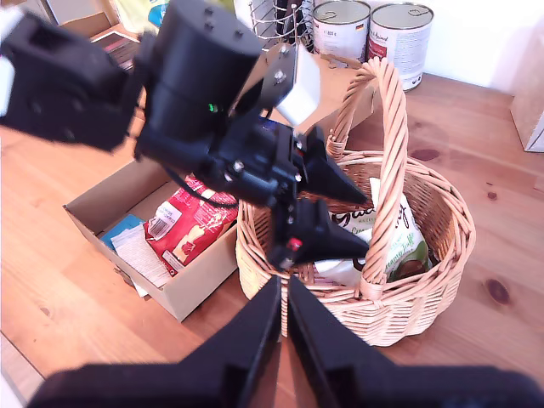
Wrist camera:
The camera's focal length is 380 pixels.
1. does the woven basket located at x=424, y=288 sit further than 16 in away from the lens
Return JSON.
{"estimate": false}
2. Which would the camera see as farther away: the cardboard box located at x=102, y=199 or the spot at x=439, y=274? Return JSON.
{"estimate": "cardboard box located at x=102, y=199"}
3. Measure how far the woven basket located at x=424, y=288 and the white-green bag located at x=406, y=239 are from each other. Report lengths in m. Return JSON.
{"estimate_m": 0.043}
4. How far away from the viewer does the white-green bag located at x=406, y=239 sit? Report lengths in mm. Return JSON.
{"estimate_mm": 324}
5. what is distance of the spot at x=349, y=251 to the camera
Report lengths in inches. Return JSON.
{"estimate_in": 11.7}
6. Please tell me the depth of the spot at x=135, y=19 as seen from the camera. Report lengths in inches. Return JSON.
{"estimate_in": 35.4}
